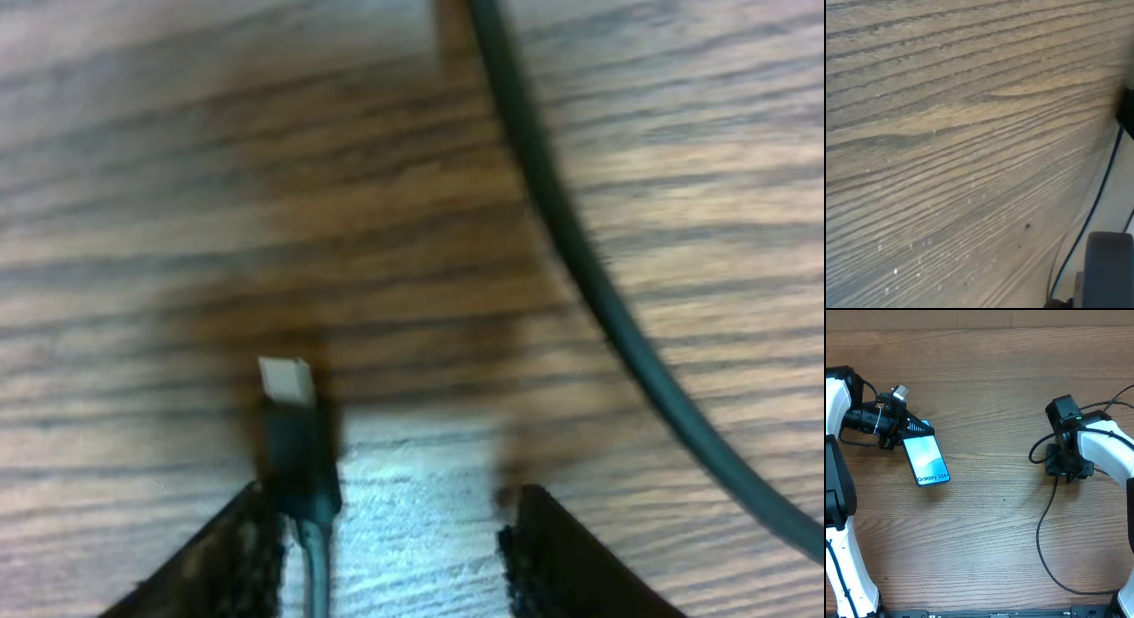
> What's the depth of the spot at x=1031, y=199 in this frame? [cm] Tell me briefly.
Estimated at 30.7 centimetres.
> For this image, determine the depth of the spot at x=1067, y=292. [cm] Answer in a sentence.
The camera is 49.6 centimetres from the spot at x=1067, y=292.
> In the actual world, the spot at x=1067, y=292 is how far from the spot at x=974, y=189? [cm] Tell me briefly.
Around 31.5 centimetres.
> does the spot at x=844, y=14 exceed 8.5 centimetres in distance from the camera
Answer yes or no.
Yes.
